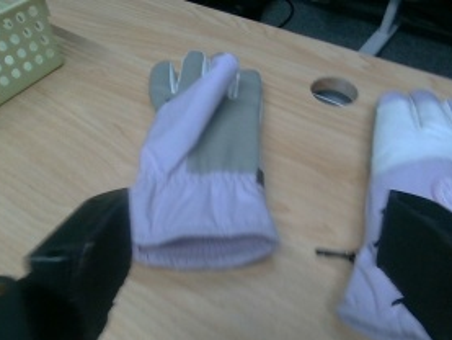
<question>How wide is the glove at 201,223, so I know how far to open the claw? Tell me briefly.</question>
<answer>roughly 3.7 inches</answer>
